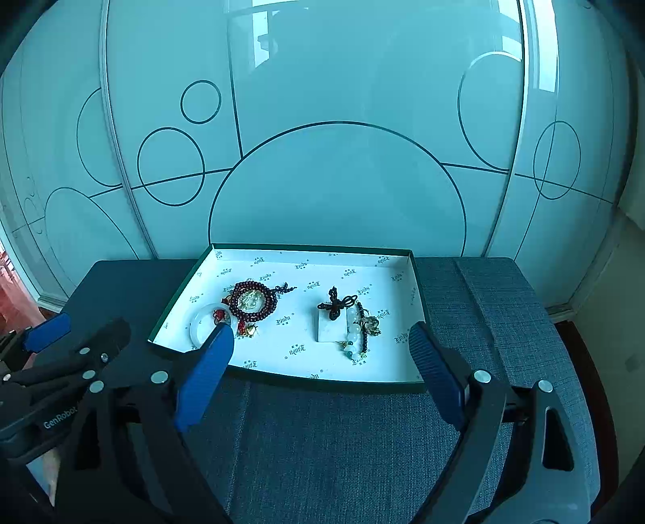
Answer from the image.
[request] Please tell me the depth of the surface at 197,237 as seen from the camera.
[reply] 17.0 inches
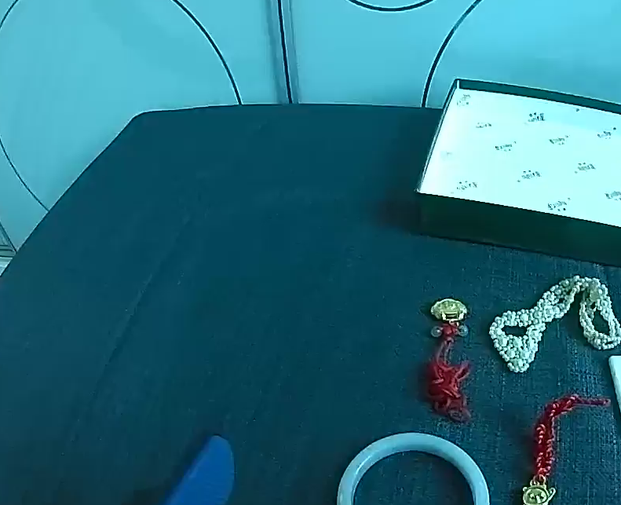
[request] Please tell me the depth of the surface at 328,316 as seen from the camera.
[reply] 11.3 inches
